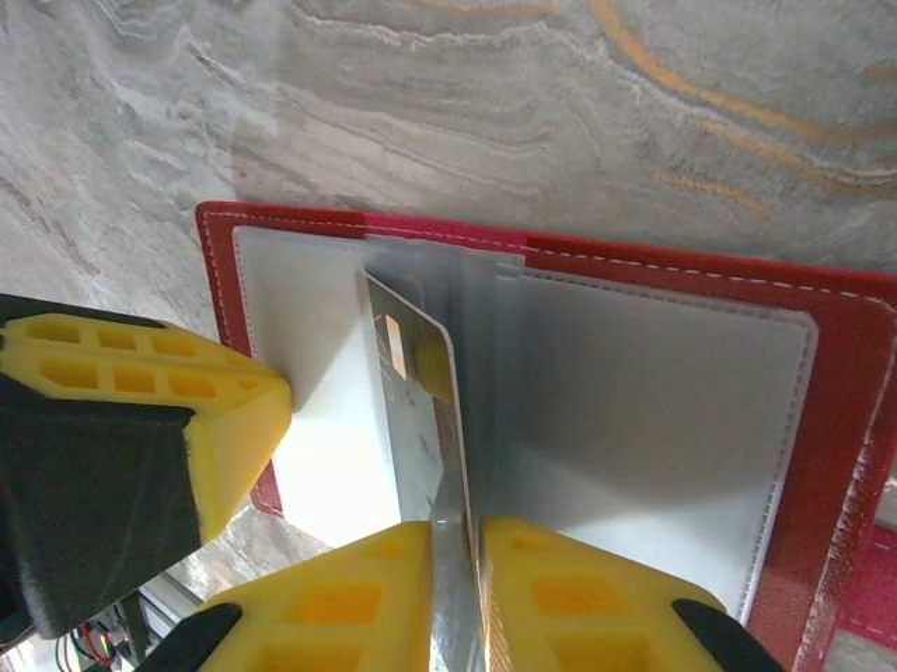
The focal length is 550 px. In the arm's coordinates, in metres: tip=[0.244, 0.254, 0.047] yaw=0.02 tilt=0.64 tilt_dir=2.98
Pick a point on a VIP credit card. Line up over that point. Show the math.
VIP credit card: pixel (418, 420)
Where the gripper would land: (543, 459)
Gap right in the picture ≈ -0.021 m
Gap up in the picture ≈ 0.009 m
Picture right, in the arm's axes = (cos(yaw), sin(yaw)) = (cos(0.02), sin(0.02)) = (1.000, 0.020)
Picture up, in the arm's axes = (-sin(yaw), cos(yaw)) = (-0.020, 1.000)
Move = gap right × picture right + gap up × picture up = -0.021 × (1.000, 0.020) + 0.009 × (-0.020, 1.000) = (-0.021, 0.009) m
Target = tip + move = (0.244, 0.254) + (-0.021, 0.009) = (0.223, 0.263) m
Distance to move = √((-0.021)² + 0.009²) = 0.023 m
Lined up to begin with (within 0.02 m)? 0.023 ≥ 0.02, so no
